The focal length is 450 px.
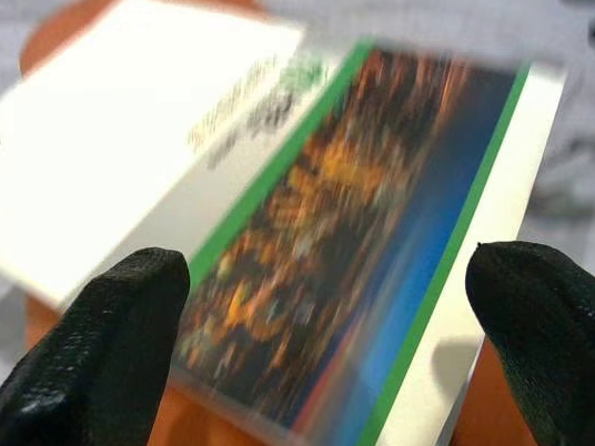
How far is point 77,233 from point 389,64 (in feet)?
0.555

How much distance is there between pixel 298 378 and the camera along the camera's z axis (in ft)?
0.443

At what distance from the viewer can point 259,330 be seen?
0.147 m

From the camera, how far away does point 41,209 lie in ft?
0.648

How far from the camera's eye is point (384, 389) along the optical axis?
13.0 centimetres

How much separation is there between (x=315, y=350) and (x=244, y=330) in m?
0.025

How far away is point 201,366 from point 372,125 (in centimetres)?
12.7

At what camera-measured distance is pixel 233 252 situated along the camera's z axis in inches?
6.62

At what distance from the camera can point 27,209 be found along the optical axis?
0.653 feet

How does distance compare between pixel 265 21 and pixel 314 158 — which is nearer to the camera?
pixel 314 158

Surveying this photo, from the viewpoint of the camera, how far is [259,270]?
6.37 inches

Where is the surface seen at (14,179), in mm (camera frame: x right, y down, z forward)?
(-134, -21, 213)

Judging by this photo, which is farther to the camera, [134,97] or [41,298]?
[134,97]

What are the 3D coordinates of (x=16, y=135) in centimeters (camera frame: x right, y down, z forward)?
(-14.6, -4.5, 23.3)

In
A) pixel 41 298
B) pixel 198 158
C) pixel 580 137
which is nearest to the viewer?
pixel 41 298

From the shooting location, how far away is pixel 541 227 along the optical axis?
0.806ft

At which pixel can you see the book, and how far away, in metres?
(309, 239), 0.168 metres

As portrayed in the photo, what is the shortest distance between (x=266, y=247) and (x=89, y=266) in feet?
0.231
